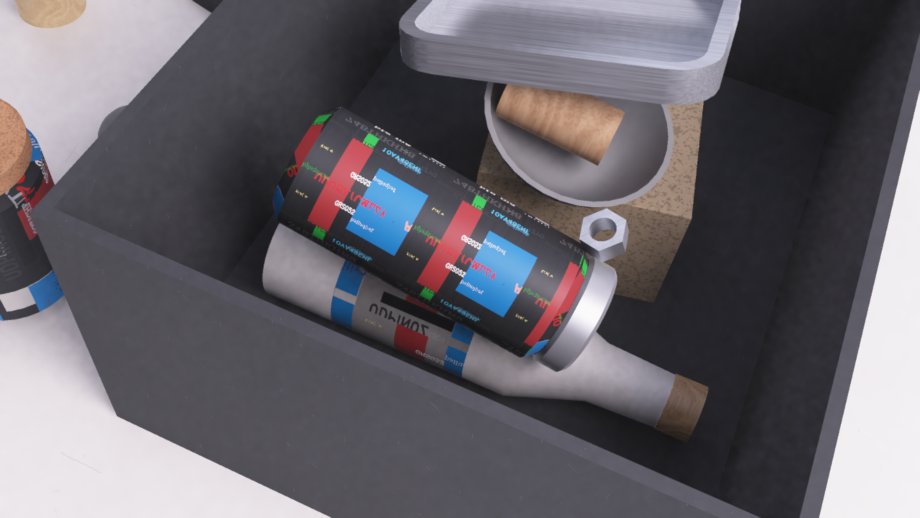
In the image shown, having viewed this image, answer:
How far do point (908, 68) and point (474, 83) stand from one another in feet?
0.928

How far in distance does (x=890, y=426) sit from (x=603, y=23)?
0.882 ft

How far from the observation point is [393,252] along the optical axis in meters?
0.435

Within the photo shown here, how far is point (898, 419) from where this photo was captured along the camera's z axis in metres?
0.551

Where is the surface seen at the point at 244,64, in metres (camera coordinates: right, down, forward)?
(-0.103, -0.093, 0.479)

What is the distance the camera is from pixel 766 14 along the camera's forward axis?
0.642 m

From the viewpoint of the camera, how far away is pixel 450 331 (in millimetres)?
497

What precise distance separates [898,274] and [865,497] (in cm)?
15.4

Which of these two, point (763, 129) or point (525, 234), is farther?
point (763, 129)

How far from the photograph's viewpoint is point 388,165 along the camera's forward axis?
0.434 m

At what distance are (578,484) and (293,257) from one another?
0.717 ft

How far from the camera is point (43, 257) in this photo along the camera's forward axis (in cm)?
51.1

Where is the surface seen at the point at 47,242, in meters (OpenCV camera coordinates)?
(-0.159, -0.006, 0.386)

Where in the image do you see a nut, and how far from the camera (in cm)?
(602, 224), 45.1 cm

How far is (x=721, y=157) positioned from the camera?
0.647 meters

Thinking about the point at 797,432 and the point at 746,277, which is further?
the point at 746,277

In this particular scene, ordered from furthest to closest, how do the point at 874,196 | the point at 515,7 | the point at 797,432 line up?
the point at 515,7, the point at 874,196, the point at 797,432

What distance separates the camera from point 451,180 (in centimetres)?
44.4
